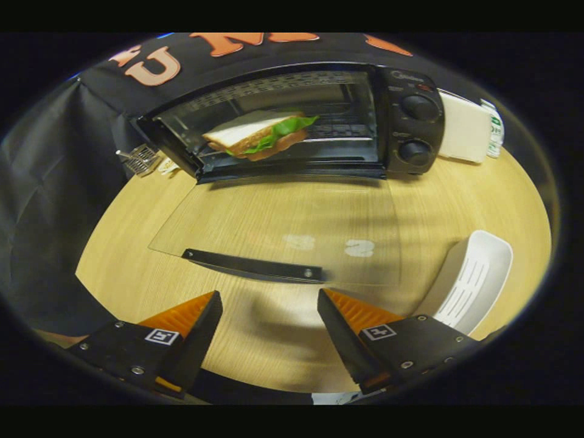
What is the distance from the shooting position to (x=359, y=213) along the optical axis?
224 millimetres

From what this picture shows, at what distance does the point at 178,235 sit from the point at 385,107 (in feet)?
1.117

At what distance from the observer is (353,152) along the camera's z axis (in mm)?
237

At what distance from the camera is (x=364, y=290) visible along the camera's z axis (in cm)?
17.2

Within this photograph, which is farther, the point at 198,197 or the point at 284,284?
the point at 198,197

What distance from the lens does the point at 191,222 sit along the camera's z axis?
11.51 inches

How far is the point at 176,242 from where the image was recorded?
0.276 metres

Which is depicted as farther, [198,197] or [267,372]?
[198,197]

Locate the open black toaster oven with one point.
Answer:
(292, 121)

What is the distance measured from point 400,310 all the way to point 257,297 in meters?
0.148

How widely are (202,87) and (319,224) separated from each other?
238mm

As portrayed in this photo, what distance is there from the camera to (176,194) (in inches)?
14.16

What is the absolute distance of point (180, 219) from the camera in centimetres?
30.5

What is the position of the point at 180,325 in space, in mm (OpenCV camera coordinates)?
(-58, 66, 80)

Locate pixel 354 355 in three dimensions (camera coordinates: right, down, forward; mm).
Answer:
(32, 70, 67)

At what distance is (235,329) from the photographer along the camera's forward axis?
17.6cm

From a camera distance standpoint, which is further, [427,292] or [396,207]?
[396,207]

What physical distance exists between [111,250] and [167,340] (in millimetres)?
464

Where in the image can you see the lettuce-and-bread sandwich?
[262, 135]
